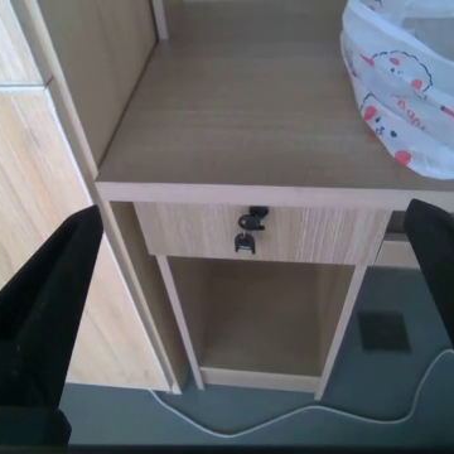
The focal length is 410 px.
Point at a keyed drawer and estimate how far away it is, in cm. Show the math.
Pixel: (309, 235)
Edges: (143, 230), (383, 237)
Apparent size = √((383 − 143)² + (237 − 230)²) = 240 px
Actual size ≈ 28.8 cm
Depth = focal length × actual size / apparent size = 410 × 28.8 / 240 = 49.2 cm
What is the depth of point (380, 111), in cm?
44.0
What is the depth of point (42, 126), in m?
0.40
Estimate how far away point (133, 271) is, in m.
0.59
